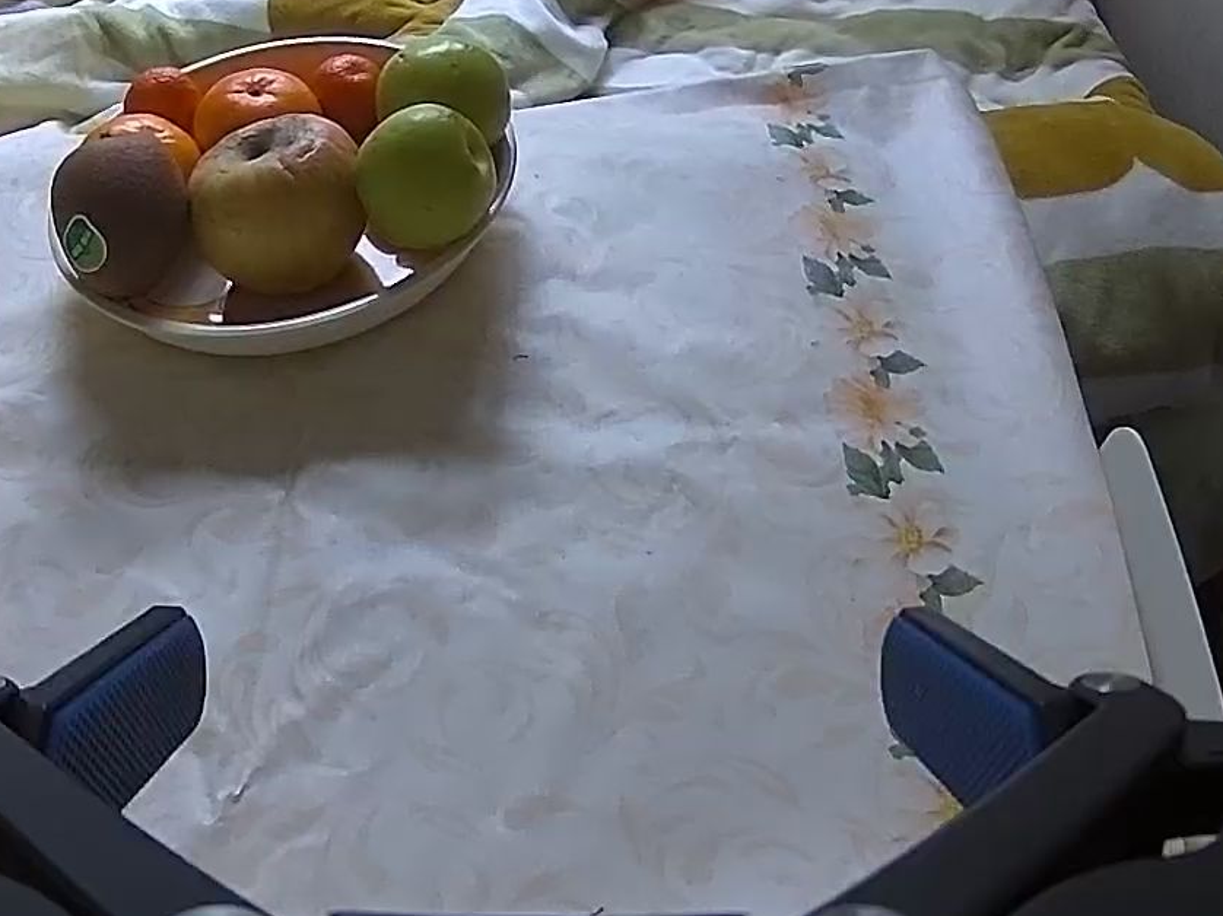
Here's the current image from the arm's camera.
<question>If a robot used the yellow apple @ x=276, y=199's position as its estimate of where the green sticker @ x=85, y=245 is, which way would that estimate be off in the image, left or right?</question>
<answer>right</answer>
<question>Which way, left or right in the camera's view, would the yellow apple @ x=276, y=199 move if kicked on the side turned toward the green sticker @ x=85, y=245?</question>
<answer>right</answer>
